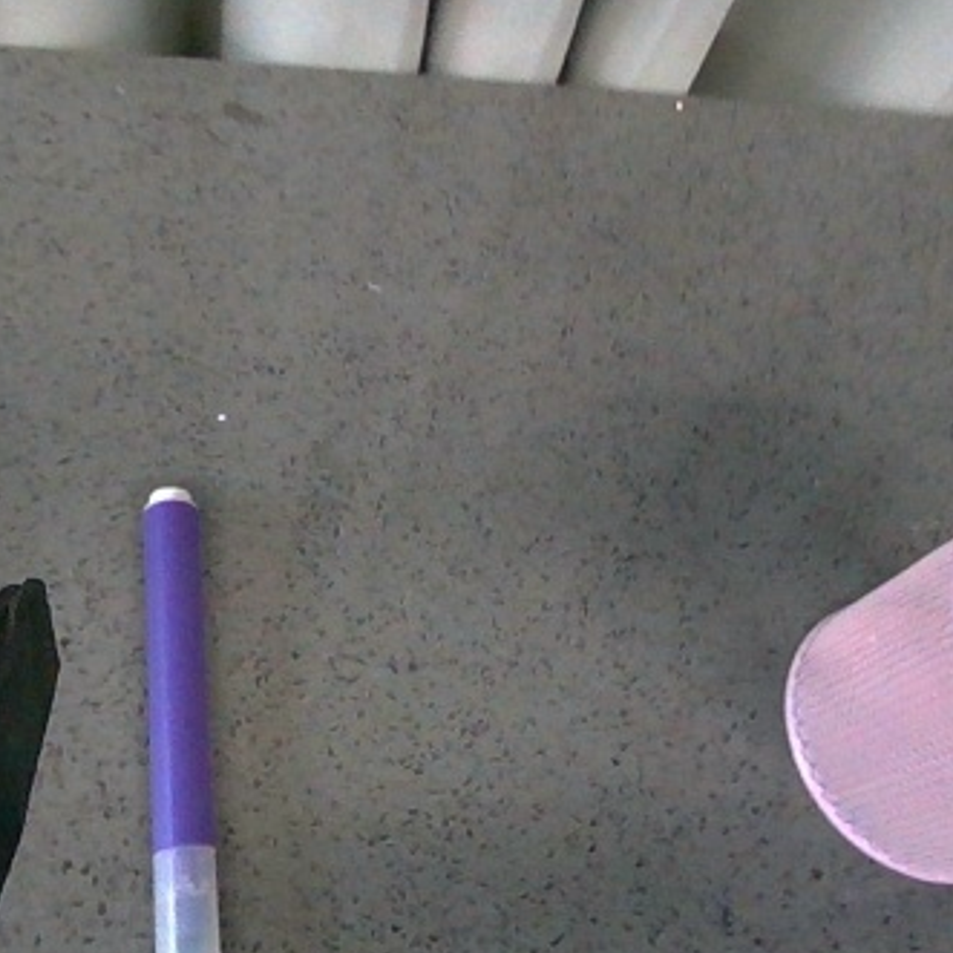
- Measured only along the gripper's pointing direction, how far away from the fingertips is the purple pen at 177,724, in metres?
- The purple pen at 177,724 lies ahead of the gripper tips, along the gripper axis, by 0.135 metres.
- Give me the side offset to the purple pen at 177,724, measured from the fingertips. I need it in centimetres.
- The lateral shift required before the jaws line up with the purple pen at 177,724 is 6.7 centimetres to the left.
